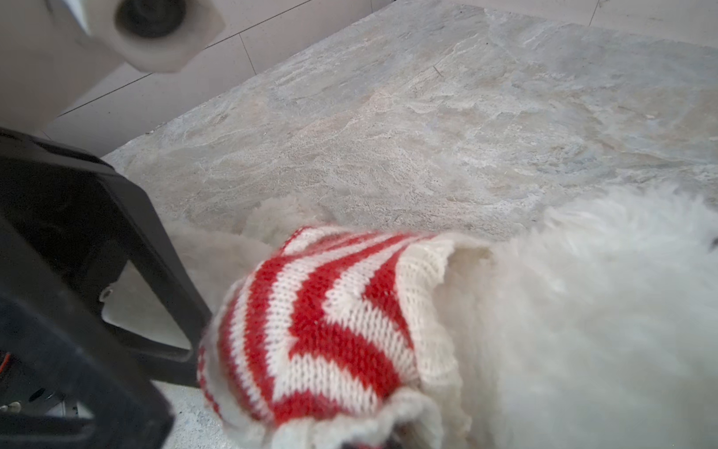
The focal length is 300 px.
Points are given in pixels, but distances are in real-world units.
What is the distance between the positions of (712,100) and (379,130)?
0.349m

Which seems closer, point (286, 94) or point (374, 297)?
point (374, 297)

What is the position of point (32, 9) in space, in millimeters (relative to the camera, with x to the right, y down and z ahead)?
(-79, -49, 75)

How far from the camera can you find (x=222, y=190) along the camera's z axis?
356mm

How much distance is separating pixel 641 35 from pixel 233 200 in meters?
0.572

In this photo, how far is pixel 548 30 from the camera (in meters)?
0.460

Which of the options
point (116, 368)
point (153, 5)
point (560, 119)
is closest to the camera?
point (116, 368)

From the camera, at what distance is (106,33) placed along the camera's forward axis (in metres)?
0.083

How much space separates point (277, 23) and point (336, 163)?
0.401 meters

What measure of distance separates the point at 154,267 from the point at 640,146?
40.0 centimetres

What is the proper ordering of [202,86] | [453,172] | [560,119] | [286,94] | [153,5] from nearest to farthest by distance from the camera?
1. [153,5]
2. [453,172]
3. [560,119]
4. [286,94]
5. [202,86]

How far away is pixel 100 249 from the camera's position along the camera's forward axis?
0.109m

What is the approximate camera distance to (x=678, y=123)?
30.0 centimetres

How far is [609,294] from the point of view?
8.1 centimetres

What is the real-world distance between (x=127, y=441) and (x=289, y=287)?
4.8 cm

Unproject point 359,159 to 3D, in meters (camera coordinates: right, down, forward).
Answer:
(-0.001, -0.069, 0.348)

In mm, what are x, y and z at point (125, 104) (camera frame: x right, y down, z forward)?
(-383, -184, 503)

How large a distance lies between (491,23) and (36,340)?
629 mm

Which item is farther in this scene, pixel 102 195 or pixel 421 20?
pixel 421 20

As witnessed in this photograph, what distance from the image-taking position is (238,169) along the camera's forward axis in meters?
0.375

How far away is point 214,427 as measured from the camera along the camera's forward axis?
0.199 metres

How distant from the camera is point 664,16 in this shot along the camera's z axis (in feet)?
1.351

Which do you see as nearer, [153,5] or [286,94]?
[153,5]
